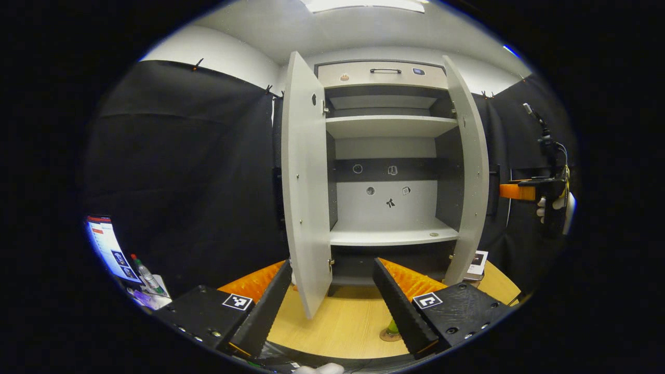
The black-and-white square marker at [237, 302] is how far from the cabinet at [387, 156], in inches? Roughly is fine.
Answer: 28 in
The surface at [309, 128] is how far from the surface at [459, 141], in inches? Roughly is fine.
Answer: 19 in
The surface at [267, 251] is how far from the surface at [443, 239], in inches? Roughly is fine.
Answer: 44 in
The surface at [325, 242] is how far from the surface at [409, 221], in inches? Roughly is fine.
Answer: 17 in
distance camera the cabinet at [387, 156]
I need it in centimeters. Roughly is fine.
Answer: 69 cm
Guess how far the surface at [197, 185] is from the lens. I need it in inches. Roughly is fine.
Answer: 24 in
